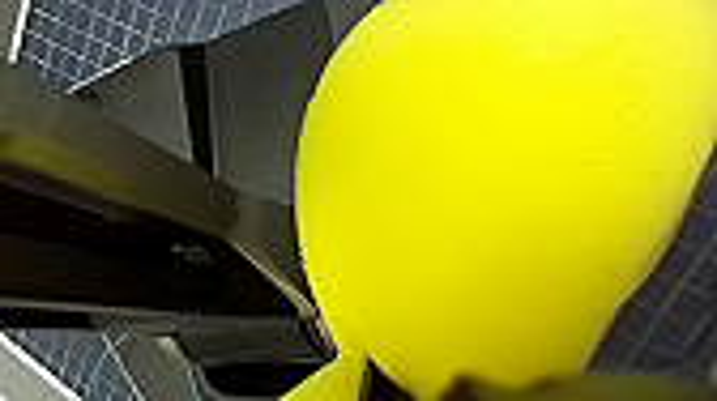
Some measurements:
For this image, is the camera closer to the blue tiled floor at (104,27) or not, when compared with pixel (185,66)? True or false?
false
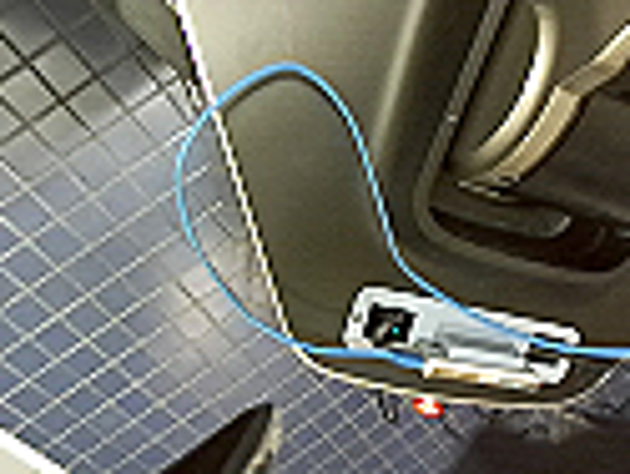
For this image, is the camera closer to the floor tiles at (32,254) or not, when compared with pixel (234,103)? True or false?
false
